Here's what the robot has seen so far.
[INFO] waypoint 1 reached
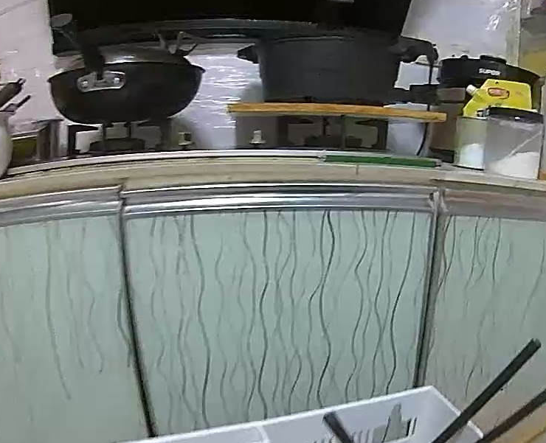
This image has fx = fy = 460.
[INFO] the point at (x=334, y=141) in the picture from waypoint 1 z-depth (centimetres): 94.2
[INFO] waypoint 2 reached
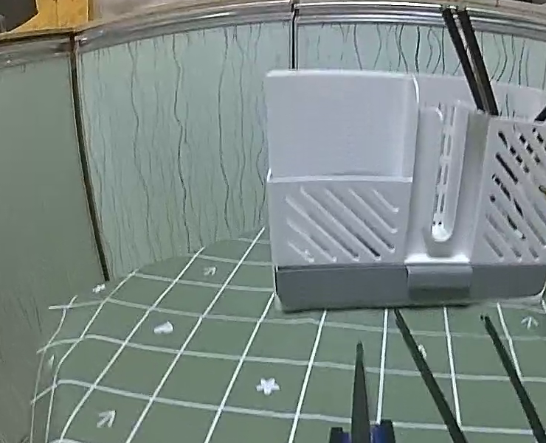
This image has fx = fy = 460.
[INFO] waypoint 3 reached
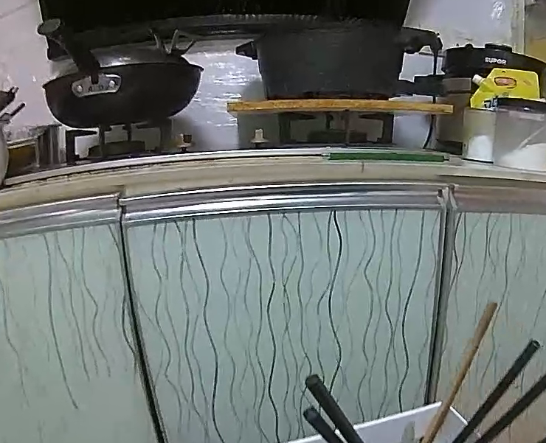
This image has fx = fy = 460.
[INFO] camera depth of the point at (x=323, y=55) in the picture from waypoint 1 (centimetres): 81.7
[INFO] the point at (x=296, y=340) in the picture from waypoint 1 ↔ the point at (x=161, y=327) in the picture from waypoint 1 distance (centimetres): 20.6
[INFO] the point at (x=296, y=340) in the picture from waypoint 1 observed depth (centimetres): 66.8
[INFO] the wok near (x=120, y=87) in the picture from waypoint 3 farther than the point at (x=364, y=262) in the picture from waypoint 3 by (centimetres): 11.2
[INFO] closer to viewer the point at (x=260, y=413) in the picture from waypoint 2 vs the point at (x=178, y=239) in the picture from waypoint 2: point at (x=260, y=413) in the picture from waypoint 2
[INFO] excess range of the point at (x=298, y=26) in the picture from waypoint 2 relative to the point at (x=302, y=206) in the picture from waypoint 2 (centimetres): 39.2
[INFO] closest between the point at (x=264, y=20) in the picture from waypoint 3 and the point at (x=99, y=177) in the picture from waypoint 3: point at (x=99, y=177) in the picture from waypoint 3
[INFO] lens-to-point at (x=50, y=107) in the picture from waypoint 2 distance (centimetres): 80.4
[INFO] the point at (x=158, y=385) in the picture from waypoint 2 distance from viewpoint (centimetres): 28.6
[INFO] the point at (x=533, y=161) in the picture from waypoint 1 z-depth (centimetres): 68.8
